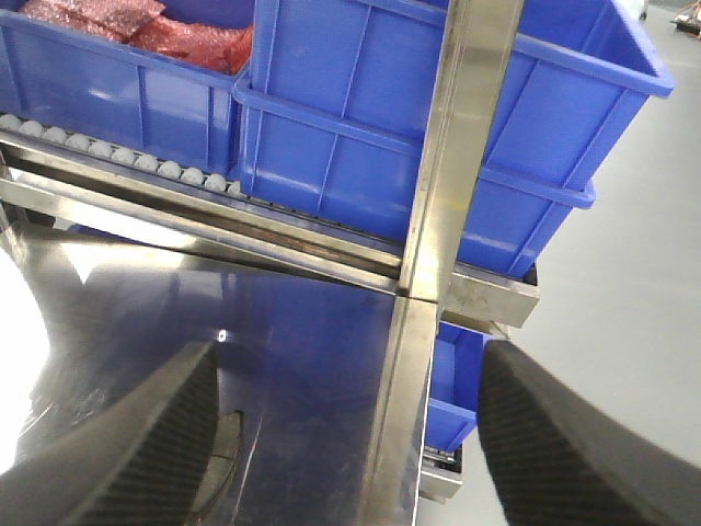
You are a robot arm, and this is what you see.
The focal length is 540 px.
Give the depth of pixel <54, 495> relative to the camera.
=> 0.064 meters.
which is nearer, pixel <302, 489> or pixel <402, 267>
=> Pixel <302, 489>.
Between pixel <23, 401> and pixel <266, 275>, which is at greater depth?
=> Pixel <266, 275>.
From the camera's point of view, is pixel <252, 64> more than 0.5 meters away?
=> Yes.
